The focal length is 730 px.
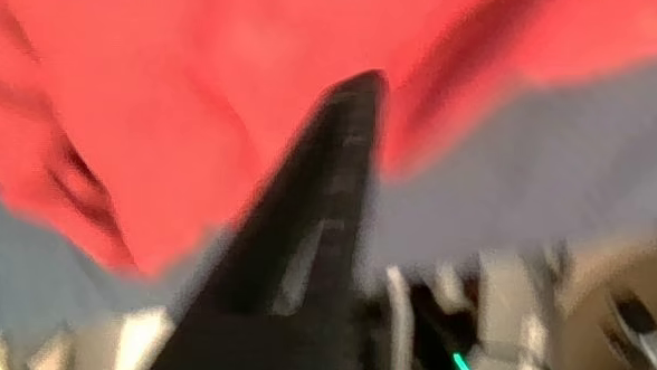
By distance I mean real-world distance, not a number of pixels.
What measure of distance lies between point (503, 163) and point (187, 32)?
0.149m

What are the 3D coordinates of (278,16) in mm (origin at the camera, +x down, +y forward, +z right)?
(-48, 209, -13)

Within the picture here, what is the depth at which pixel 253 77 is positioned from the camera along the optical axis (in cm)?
21.4

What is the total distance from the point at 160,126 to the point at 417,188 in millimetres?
116

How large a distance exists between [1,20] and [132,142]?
4.4cm

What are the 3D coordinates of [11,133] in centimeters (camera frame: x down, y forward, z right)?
(-1.4, 21.2, -8.2)

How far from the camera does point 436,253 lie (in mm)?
325

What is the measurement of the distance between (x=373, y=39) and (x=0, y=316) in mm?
162

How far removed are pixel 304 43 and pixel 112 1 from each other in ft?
0.168

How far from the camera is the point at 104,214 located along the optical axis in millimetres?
231

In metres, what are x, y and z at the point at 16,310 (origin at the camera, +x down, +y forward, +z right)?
(0.042, 0.278, -0.104)

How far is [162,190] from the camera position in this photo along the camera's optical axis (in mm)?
225

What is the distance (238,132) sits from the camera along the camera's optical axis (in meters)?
0.223

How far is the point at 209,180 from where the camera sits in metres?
0.229

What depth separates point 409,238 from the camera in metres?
0.315

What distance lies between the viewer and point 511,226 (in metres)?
0.323

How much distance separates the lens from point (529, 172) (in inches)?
12.01
